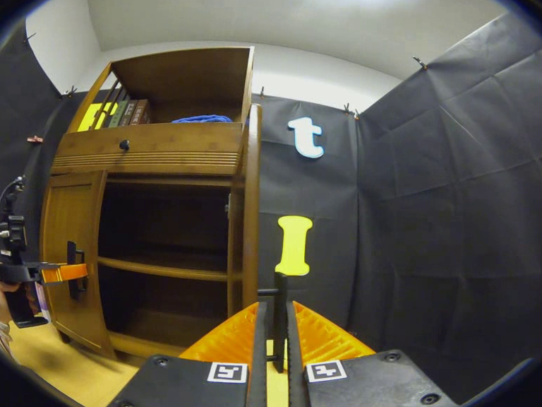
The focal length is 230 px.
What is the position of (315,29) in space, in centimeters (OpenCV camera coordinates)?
(44.4, -194.0, 156.3)

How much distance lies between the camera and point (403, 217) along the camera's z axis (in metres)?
0.830

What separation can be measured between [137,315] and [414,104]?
1.444 meters

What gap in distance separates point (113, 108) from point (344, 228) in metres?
1.270

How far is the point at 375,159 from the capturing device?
104.0cm

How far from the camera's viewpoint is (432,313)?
0.571m

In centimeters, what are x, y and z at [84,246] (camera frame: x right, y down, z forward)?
(-34.0, 9.1, 30.1)

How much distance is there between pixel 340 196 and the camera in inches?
44.82

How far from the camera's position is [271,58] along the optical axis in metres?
1.678

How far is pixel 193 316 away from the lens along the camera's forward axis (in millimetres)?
678

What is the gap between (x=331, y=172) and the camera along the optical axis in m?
1.159

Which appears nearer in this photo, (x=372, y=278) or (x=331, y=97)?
(x=372, y=278)

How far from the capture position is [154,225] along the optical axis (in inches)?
28.21

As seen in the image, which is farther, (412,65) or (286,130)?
(412,65)

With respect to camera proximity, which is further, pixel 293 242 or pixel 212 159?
pixel 293 242

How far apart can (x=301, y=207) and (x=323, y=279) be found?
16.65 inches

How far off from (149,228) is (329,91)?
1723 mm

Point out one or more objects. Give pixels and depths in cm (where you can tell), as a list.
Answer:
- wooden shoe cabinet (149,151): 45.7 cm
- pale floor (58,364)
- white ceiling (241,10)
